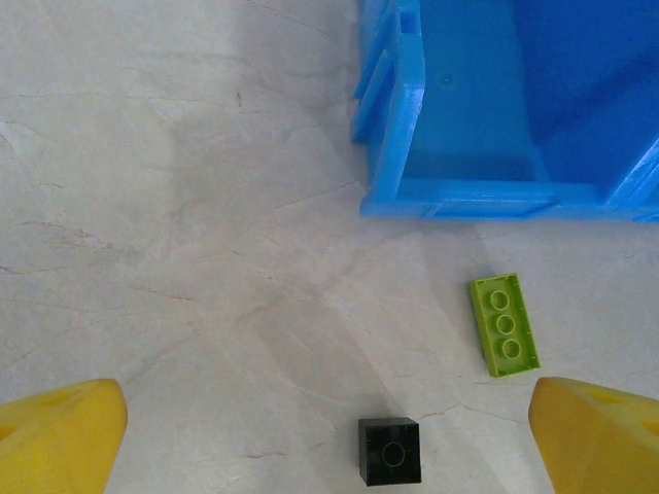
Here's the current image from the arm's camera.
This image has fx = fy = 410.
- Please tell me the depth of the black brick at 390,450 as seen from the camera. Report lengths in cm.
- 22.9 cm.
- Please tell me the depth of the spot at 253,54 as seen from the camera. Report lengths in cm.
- 28.7 cm.
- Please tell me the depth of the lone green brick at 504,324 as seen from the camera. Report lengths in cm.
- 26.6 cm.
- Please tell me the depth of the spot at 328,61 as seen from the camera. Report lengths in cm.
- 29.4 cm.
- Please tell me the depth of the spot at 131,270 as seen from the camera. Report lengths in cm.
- 24.8 cm.
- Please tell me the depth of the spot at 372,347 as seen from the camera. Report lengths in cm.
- 26.0 cm.
